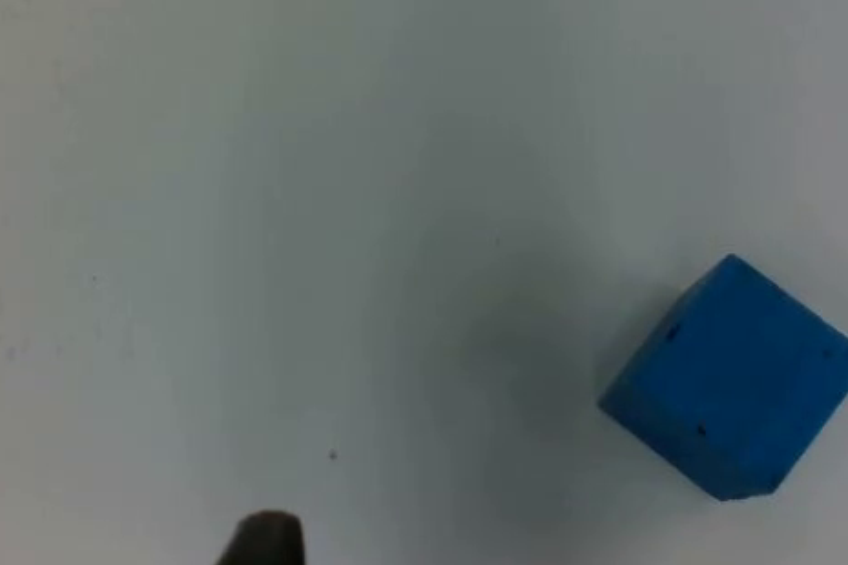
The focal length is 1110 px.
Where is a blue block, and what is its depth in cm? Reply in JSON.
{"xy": [734, 376], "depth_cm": 30.8}
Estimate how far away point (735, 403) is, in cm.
30.6
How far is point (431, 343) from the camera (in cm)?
36.5
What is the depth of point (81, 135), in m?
0.39
